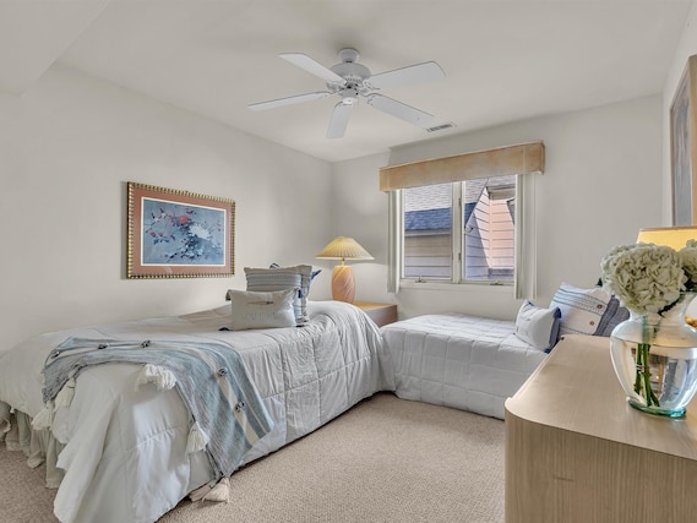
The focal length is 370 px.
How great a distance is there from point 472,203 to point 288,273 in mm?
2097

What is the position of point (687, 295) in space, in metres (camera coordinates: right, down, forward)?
(0.77, 0.08, 0.80)

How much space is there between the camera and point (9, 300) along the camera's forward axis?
7.65 ft

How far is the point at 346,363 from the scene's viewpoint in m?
2.76

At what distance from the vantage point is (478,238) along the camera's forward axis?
3.73 m

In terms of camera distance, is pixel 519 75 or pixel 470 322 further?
pixel 470 322

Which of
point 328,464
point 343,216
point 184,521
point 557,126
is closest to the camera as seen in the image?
point 184,521

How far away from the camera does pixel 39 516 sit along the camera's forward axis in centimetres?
164

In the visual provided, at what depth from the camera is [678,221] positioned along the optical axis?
6.85 feet

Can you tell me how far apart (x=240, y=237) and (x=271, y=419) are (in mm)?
2041

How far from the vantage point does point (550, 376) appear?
44.3 inches

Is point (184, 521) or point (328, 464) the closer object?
point (184, 521)

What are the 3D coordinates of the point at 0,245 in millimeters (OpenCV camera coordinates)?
(-2094, -96, 2296)

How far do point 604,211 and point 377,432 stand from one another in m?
2.56

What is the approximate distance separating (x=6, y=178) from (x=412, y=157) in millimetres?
3376

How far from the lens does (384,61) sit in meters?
2.37

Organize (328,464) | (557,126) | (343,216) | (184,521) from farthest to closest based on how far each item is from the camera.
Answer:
(343,216) > (557,126) > (328,464) > (184,521)

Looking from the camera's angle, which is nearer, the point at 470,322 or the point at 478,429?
the point at 478,429

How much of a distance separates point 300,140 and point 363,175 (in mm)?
932

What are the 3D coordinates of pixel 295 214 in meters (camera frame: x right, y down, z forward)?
(-0.60, -0.54, 4.25)

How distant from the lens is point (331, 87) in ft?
7.57

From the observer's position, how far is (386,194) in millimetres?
4321

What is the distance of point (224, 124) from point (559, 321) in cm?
327
